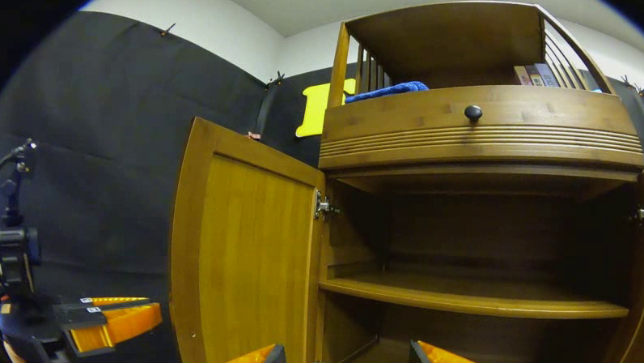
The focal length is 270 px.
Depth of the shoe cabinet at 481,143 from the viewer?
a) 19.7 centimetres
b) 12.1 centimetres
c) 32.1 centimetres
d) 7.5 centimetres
c

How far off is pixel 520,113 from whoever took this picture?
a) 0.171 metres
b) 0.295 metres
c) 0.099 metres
b

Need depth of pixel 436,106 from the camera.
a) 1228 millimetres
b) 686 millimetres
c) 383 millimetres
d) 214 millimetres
c

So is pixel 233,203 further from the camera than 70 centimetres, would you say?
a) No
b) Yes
a

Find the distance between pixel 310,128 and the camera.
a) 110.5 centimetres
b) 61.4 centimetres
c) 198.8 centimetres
a

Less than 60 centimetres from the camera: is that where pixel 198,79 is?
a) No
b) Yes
a

